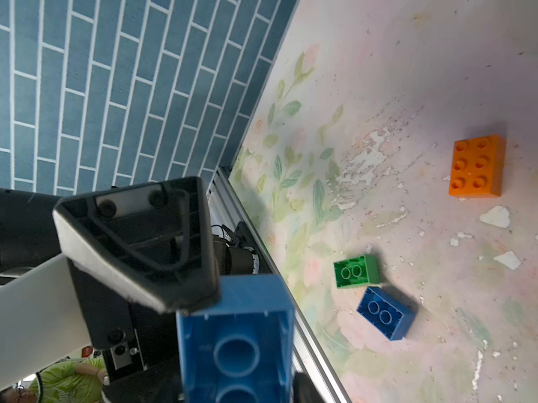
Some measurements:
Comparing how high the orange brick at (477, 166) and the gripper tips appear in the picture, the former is higher.
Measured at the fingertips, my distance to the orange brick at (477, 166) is 28.7 centimetres.
